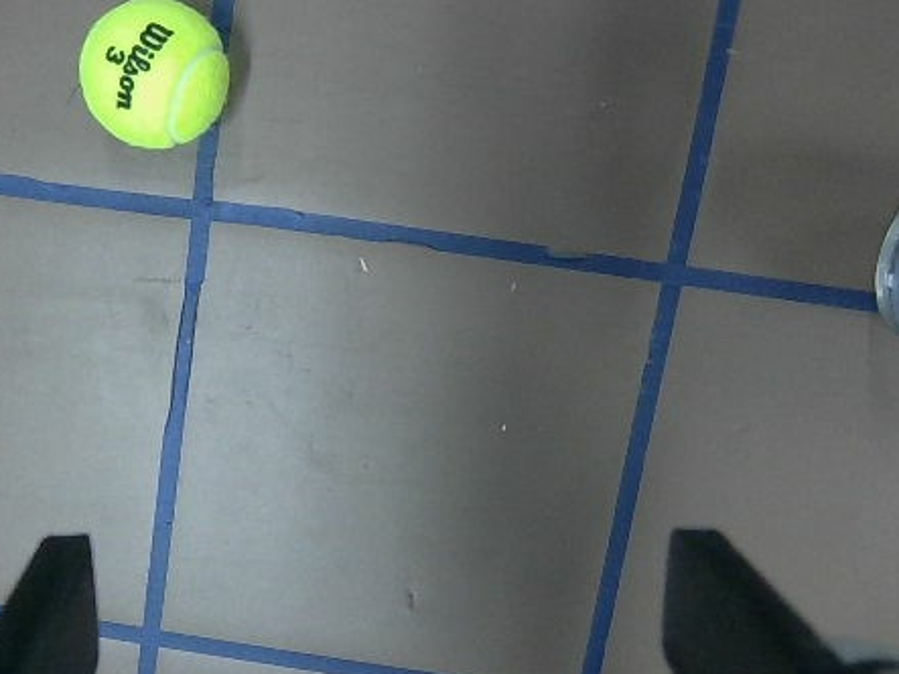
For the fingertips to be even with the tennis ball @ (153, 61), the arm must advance 269 mm.
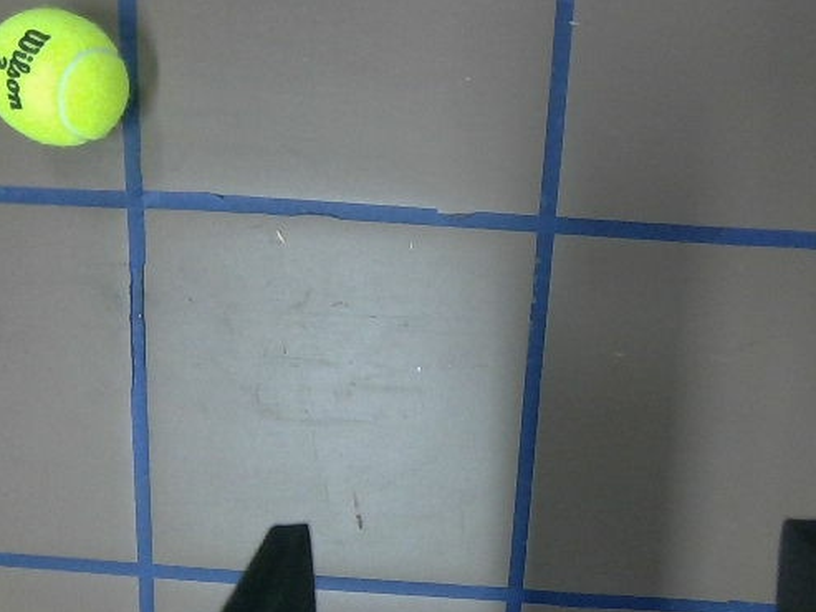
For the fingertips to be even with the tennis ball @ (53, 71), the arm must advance 239 mm.
